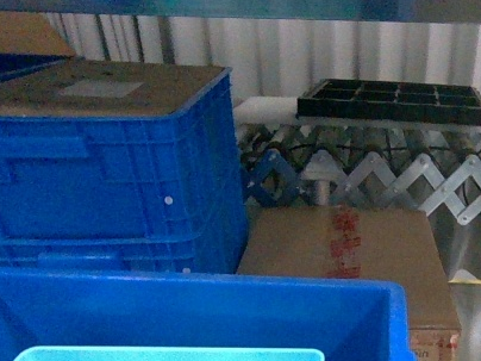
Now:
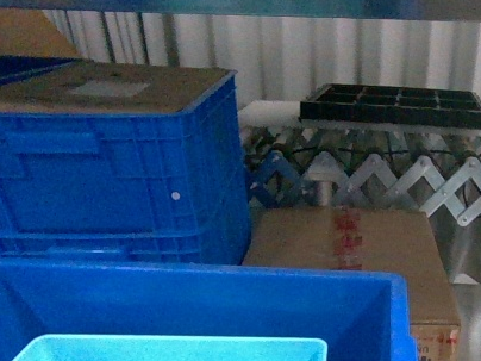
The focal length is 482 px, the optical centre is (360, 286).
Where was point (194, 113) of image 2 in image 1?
[187, 115]
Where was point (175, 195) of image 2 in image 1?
[168, 200]
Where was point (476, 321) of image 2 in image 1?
[477, 322]
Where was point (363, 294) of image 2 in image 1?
[361, 304]
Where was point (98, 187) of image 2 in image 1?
[88, 192]
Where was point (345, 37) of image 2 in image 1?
[343, 31]
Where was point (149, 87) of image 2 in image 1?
[141, 87]
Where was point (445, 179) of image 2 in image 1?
[445, 177]
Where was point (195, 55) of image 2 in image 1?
[191, 51]
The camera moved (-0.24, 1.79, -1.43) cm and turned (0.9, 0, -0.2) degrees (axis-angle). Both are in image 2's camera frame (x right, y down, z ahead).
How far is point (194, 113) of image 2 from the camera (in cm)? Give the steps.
In image 1: (187, 115)
Lens distortion: small
With the camera's turn undone = (187, 115) rotated by (-0.9, 0, 0.2) degrees = (189, 123)
Parallax in y = 123 - 113 = 10 px
Pixels from centre = 123 - 286 = -163 px
Depth = (focal length × move down - pixels from centre × move ahead) / parallax = (482 × 1.79 - (-163) × (-1.43)) / 10 = (862.78 - 233.09) / 10 = 629.69 / 10 = 63.0 cm
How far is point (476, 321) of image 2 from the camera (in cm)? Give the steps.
In image 1: (477, 322)
Lens distortion: small
With the camera's turn undone = (477, 322) rotated by (-0.9, 0, 0.2) degrees = (477, 330)
Parallax in y = 330 - 321 = 9 px, too small to triangulate
Estimated depth ≈ 105.4 cm
